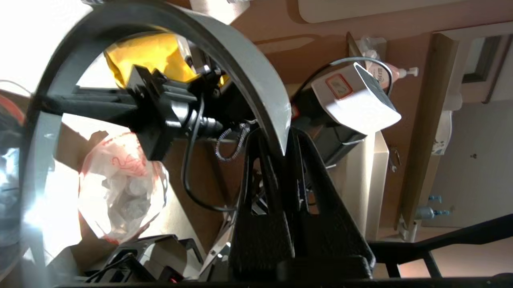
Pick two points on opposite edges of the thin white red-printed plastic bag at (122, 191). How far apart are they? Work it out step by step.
Real size ~ 25.6 cm
Endpoints: (87, 154), (150, 222)
Size in pixels = sqrt((150 - 87)**2 + (222 - 154)**2) = 93 px
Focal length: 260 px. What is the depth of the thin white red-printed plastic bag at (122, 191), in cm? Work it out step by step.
Depth = focal length * real size / size in pixels = 260 * 25.6 / 93 = 71.6 cm
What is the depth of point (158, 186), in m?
0.729
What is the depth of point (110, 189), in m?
0.738
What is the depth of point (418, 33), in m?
0.952
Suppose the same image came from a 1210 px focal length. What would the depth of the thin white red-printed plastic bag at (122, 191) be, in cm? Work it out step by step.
Depth = focal length * real size / size in pixels = 1210 * 25.6 / 93 = 333.1 cm
